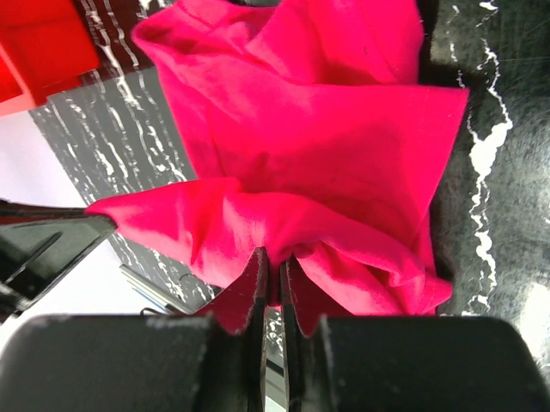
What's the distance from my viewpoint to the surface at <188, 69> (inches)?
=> 8.6
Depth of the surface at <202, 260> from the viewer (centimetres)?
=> 21.3
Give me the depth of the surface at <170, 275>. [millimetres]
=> 595
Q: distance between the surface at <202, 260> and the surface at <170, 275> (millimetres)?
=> 417
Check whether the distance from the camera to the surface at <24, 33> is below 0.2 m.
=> Nope
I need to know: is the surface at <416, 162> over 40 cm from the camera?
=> Nope
